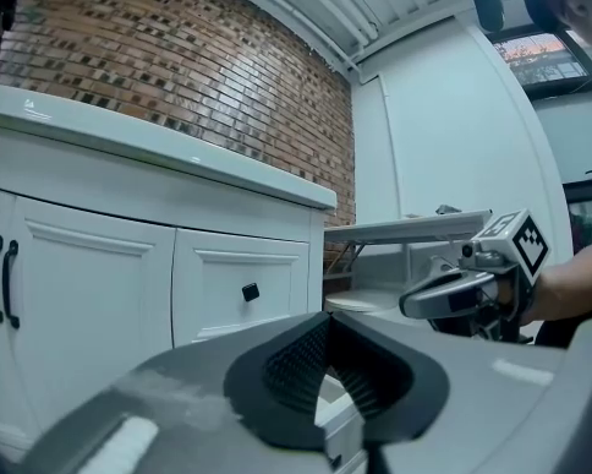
depth of pixel <302, 66> (meters):
1.07
depth of pixel <464, 327> (meters):
0.17
depth of pixel <376, 162> (meters):
1.25
depth of pixel <233, 281> (meters):
0.35
depth of pixel <313, 295> (meters):
0.46
